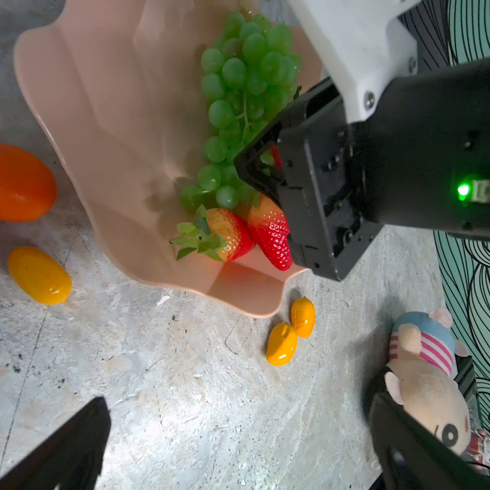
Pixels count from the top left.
Question: Which way, rightward or leftward in the camera's view, must the round-faced doll be slid to knock into the kumquat?
1. rightward
2. leftward
Answer: 2

Question: To push the round-faced doll off the nearer of the photo's left and right edges, which side of it do I poke, left or right?
1. right
2. left
Answer: 2

Question: Which way, left or right, should a helper shove the kumquat, as seen by the camera, so the gap between it and the gripper shrinks?
1. left
2. right
Answer: 2

Question: Is it true that the kumquat is closer to the camera than the round-faced doll?
1. yes
2. no
Answer: 1

